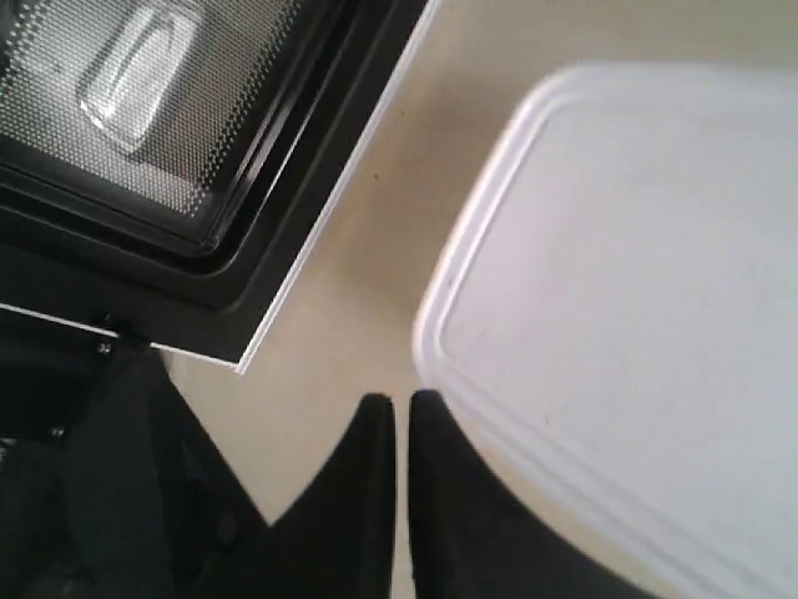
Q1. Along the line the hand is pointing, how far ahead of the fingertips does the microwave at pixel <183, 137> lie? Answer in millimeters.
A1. approximately 228 mm

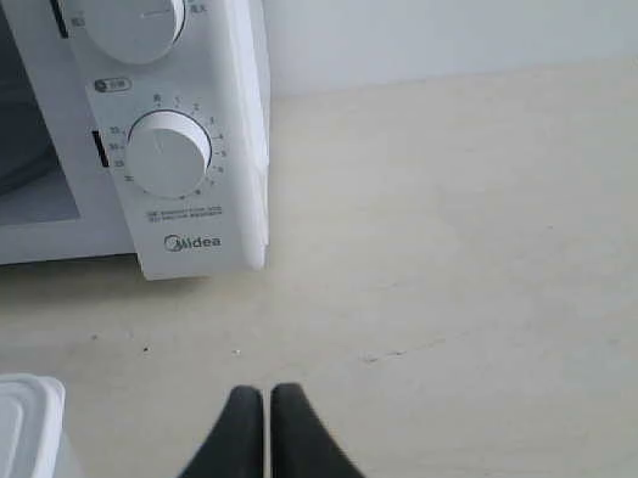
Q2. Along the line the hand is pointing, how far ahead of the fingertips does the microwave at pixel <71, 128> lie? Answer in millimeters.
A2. approximately 266 mm

